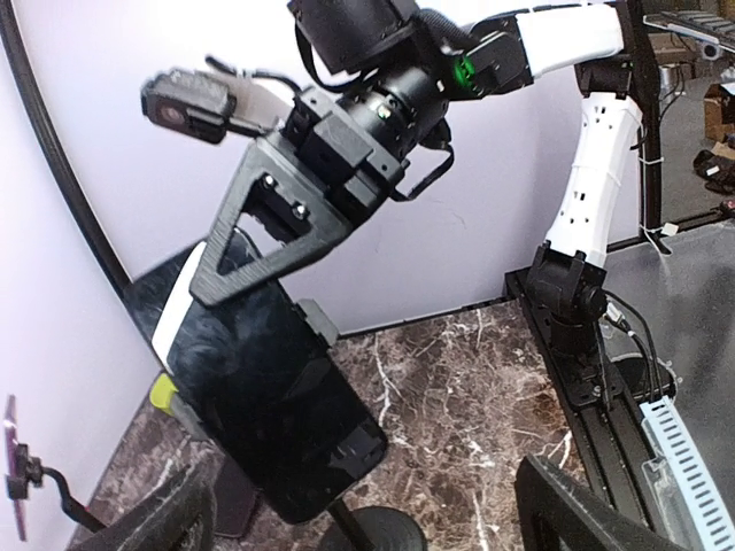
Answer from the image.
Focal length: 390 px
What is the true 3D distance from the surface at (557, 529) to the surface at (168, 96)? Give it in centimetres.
23.3 centimetres
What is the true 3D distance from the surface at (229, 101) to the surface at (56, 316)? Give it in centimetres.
61.1 centimetres
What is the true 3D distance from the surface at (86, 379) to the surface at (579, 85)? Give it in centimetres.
87.9 centimetres
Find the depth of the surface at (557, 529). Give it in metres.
0.066 metres
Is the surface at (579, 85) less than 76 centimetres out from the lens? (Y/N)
Y
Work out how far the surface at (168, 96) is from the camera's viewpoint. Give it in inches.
6.9 inches
